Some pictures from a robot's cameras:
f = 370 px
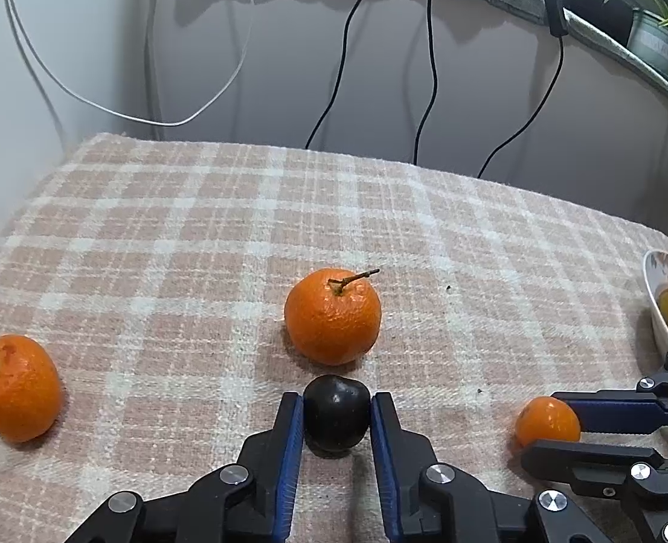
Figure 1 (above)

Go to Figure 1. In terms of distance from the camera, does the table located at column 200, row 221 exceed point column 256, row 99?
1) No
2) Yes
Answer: 1)
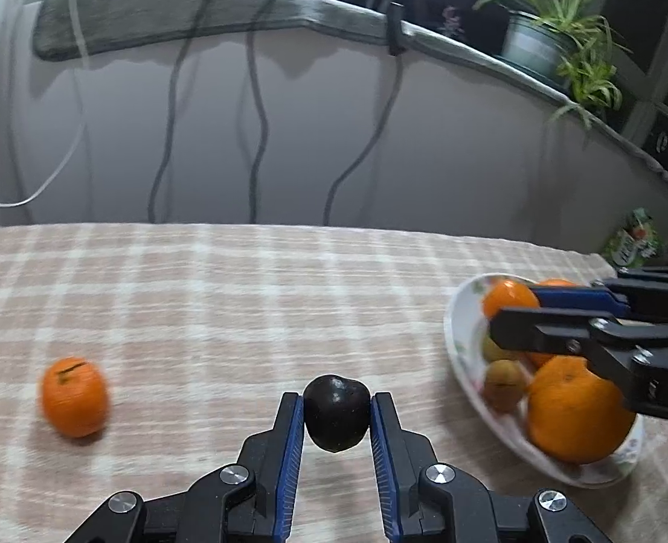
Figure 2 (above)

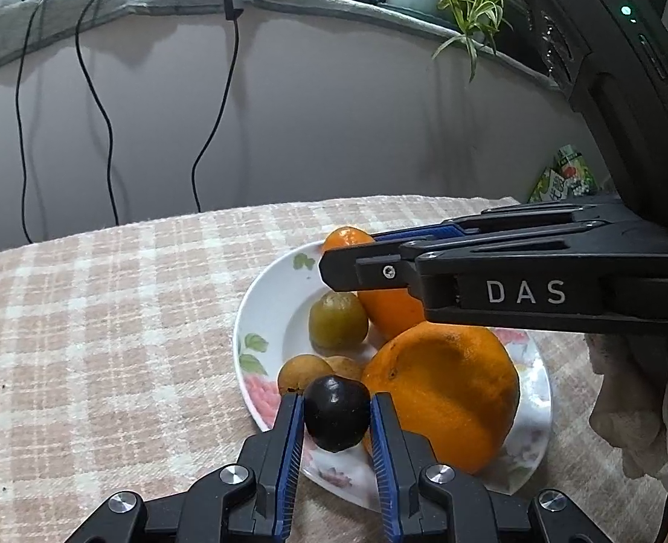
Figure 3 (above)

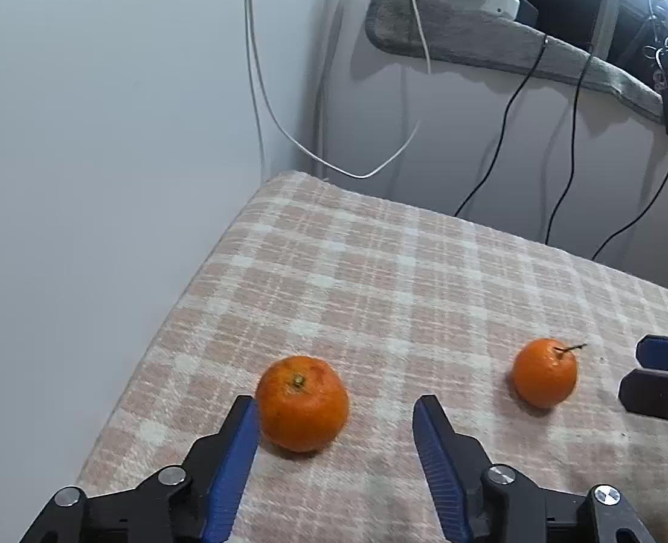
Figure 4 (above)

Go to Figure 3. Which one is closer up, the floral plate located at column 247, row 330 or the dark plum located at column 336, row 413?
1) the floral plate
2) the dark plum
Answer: 2)
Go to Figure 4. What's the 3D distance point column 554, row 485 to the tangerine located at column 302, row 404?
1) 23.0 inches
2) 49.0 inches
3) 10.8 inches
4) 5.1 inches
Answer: 4)
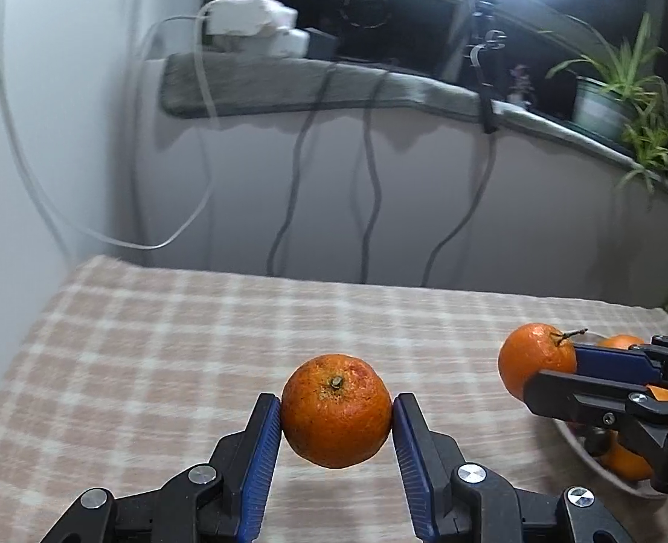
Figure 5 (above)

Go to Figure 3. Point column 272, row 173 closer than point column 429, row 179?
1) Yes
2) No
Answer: 1)
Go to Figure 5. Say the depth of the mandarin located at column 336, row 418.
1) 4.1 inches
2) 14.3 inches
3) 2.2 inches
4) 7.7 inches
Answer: 1)
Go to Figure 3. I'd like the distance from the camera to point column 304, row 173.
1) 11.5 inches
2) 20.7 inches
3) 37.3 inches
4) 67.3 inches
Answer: 2)
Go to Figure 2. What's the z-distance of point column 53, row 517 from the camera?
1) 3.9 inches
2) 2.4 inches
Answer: 1)
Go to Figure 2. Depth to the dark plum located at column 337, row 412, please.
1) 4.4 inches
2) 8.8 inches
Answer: 1)
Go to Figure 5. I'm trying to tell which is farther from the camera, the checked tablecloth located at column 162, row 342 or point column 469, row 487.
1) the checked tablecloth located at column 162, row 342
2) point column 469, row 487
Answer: 1)
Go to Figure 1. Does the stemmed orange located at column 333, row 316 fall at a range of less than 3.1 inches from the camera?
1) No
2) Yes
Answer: 1)
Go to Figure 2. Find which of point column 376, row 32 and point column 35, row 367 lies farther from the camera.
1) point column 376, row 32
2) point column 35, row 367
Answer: 1)
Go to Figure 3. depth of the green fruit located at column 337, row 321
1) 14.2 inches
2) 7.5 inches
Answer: 2)
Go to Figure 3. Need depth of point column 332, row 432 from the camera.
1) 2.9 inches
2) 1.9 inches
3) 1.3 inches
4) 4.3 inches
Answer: 4)
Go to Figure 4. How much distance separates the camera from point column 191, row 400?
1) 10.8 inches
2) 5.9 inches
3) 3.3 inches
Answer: 2)
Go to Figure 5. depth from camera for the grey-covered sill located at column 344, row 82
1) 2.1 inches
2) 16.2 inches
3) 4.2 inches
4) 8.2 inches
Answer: 2)
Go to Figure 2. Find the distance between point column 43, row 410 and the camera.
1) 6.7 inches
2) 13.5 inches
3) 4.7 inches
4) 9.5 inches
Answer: 3)
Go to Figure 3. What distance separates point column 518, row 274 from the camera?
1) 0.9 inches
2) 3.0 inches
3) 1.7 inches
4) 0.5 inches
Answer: 2)
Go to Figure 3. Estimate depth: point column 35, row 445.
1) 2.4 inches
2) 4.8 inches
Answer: 2)
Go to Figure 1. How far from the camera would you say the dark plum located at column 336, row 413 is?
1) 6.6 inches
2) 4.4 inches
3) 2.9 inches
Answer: 2)
